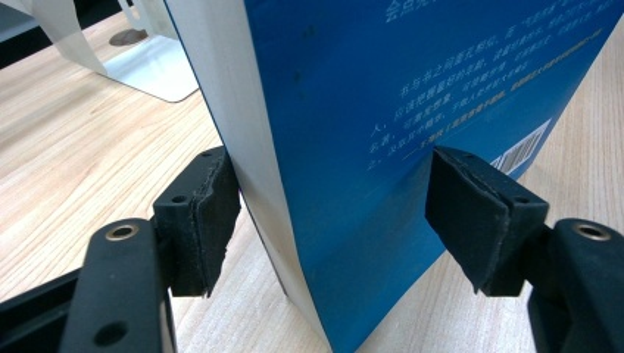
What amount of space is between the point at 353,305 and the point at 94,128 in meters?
0.265

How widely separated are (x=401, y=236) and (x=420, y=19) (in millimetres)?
67

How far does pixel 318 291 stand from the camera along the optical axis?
88 millimetres

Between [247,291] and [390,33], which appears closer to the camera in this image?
[390,33]

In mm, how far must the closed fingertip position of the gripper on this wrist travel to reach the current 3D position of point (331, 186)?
41

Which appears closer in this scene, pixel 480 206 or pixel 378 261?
pixel 480 206

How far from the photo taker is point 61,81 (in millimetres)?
324

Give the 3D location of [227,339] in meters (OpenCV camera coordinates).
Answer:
(-0.039, 0.075, 0.147)

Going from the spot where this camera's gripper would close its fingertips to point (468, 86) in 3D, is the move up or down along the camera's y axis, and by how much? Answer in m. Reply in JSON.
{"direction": "up", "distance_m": 0.027}

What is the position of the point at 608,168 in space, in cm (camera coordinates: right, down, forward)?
(18.0, -0.5, 19.2)

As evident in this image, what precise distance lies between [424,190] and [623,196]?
0.519ft

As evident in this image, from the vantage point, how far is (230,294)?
0.527ft

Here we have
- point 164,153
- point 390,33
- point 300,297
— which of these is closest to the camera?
point 390,33

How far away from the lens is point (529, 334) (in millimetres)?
136

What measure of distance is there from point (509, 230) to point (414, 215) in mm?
39

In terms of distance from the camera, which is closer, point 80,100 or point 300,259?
point 300,259

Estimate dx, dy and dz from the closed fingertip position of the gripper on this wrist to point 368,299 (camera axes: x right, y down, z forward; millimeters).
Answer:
(11, 42, 3)

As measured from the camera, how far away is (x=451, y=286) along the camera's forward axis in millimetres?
154

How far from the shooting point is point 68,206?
0.687 feet

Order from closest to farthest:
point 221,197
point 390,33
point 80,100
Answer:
point 390,33 → point 221,197 → point 80,100

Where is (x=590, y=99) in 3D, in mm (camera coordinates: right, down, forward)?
(207, -58, 236)

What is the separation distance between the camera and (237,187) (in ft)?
0.320

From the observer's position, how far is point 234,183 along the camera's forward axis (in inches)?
3.73

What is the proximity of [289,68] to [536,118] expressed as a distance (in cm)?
15.6

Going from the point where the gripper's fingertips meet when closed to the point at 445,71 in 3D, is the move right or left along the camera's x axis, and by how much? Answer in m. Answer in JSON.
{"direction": "right", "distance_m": 0.023}

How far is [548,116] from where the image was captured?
0.169 meters

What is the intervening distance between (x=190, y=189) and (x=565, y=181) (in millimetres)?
212
